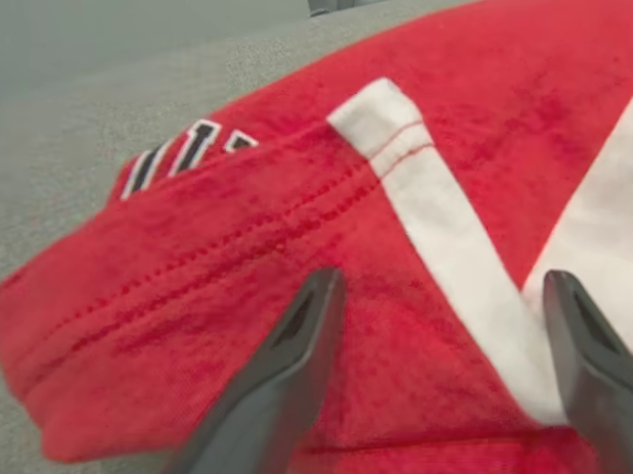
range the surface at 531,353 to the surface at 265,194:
61 mm
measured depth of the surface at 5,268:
181 mm
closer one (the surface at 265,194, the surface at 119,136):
the surface at 265,194
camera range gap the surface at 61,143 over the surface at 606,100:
128 mm
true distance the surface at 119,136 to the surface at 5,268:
71 mm
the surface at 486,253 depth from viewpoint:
96 mm
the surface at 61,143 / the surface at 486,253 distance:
198 mm
